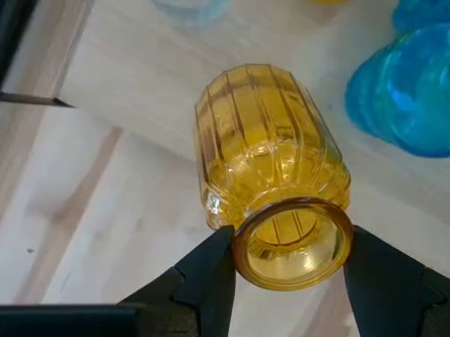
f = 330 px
To make the teal vase at (432,90)'s bounding box enclose the held vase at (267,132) as well, do you extend it on the right or left side?
(A) right (B) left
(B) left
To keep the teal vase at (432,90) in view, which half of the photo should you cover, the left or right?
(A) left (B) right
(A) left
